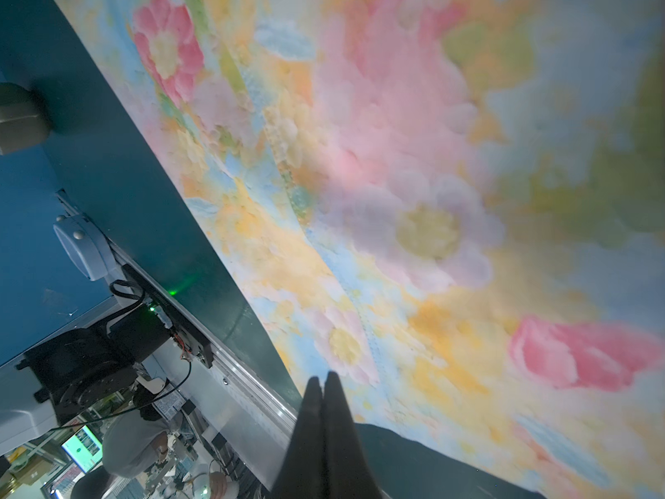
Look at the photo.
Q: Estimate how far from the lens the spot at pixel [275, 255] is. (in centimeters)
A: It's about 16.3 cm away.
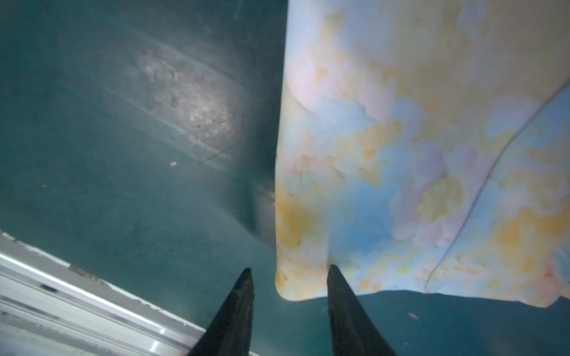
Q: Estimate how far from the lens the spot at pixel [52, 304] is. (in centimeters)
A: It's about 13.1 cm away.
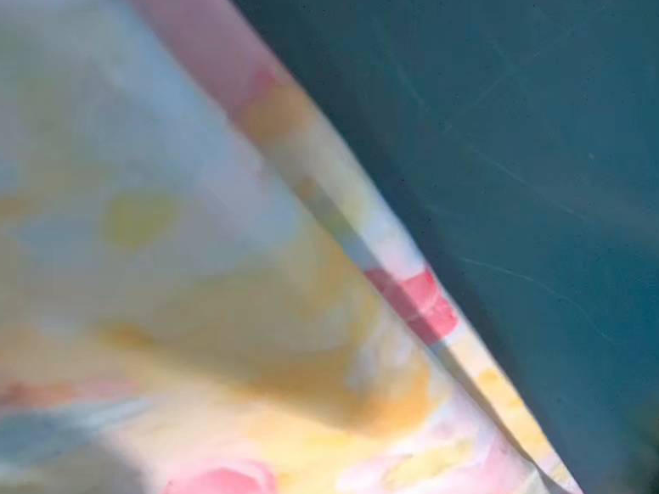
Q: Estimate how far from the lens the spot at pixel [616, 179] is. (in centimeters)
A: It's about 17.8 cm away.
